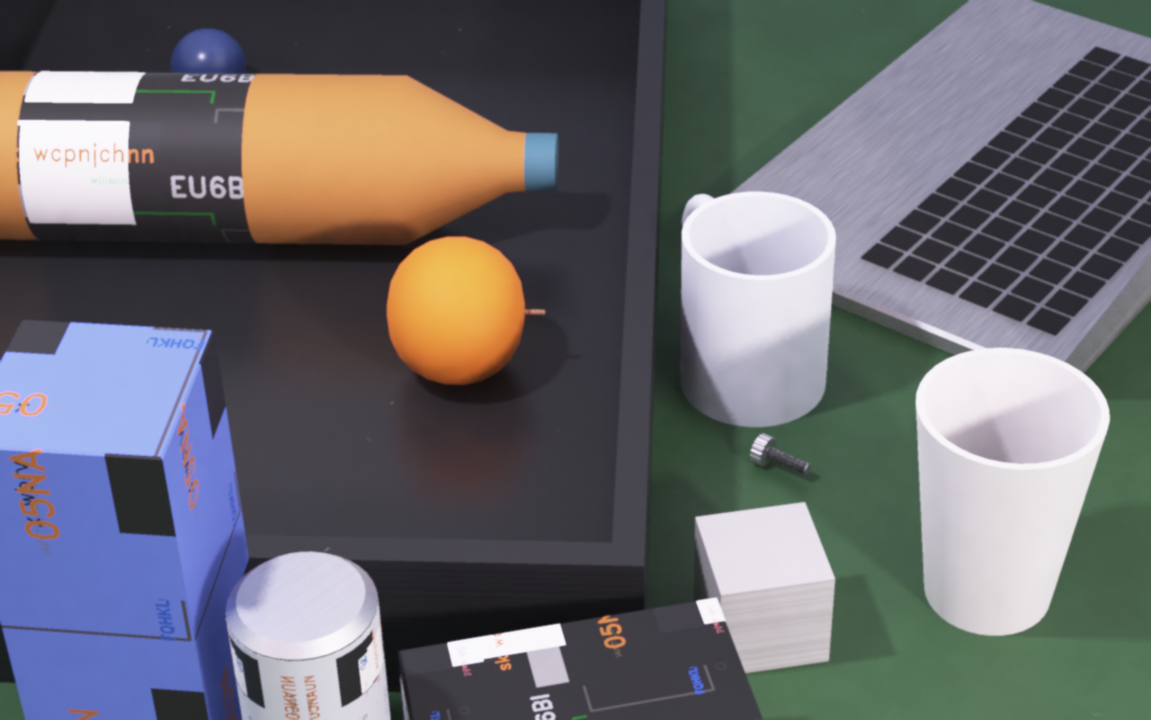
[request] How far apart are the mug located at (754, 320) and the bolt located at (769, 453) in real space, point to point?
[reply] The distance is about 62 mm.
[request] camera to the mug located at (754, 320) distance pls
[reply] I'd estimate 999 mm.
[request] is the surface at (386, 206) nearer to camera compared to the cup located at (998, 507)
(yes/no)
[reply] No
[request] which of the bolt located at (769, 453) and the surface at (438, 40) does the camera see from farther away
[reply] The farther one is the surface at (438, 40).
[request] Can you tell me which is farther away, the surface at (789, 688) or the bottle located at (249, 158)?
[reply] My answer is the bottle located at (249, 158).
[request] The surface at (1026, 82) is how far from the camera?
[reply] The camera is 1257 mm from the surface at (1026, 82).
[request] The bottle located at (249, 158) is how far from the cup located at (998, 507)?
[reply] Close to 434 mm.
